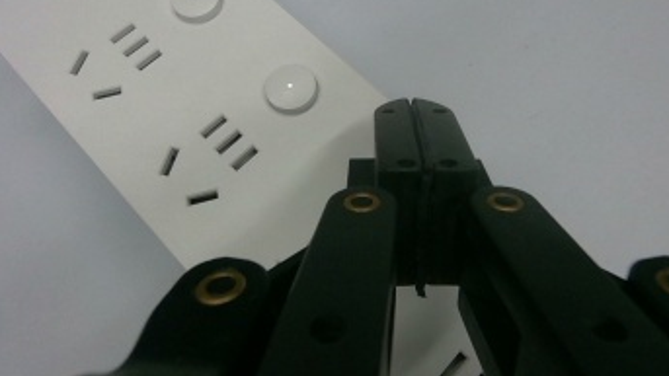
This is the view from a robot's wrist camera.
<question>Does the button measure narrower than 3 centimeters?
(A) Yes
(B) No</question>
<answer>A</answer>
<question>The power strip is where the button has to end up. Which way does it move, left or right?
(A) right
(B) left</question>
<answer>B</answer>
